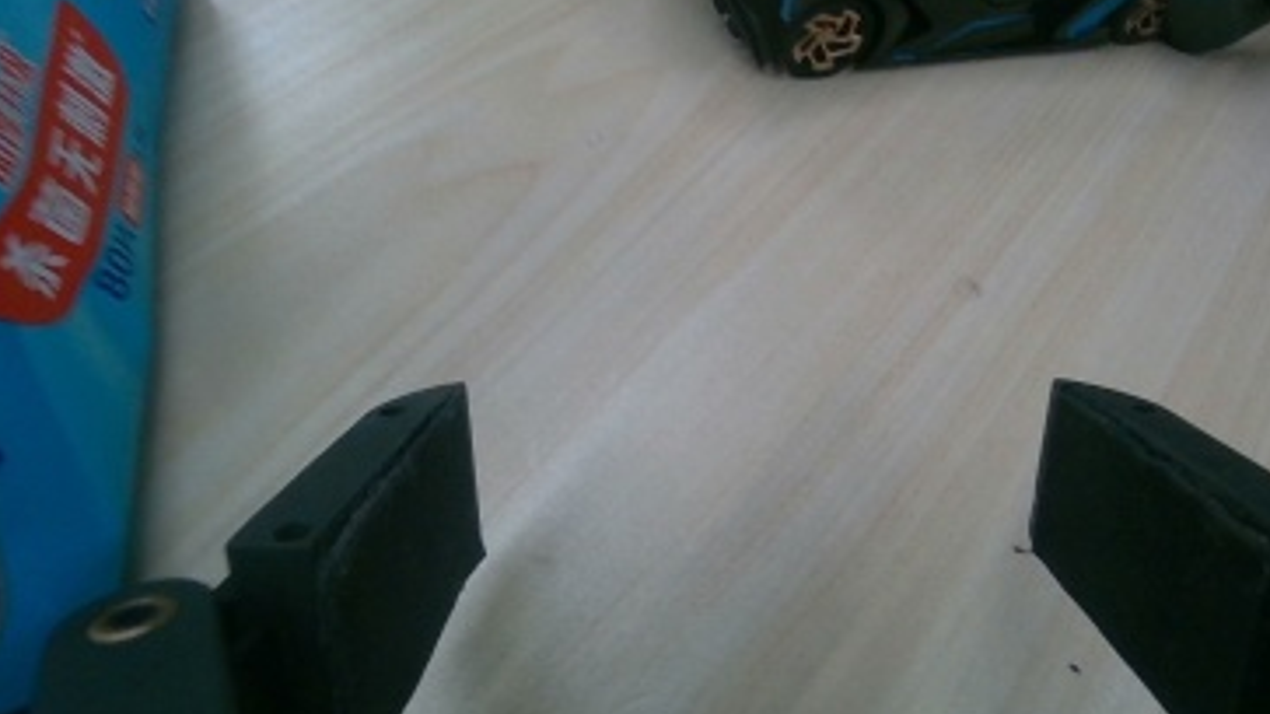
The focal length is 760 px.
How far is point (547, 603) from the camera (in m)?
0.120
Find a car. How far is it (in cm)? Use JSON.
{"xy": [827, 15], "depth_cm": 16.7}
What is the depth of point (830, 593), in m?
0.125
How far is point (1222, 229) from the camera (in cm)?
17.3
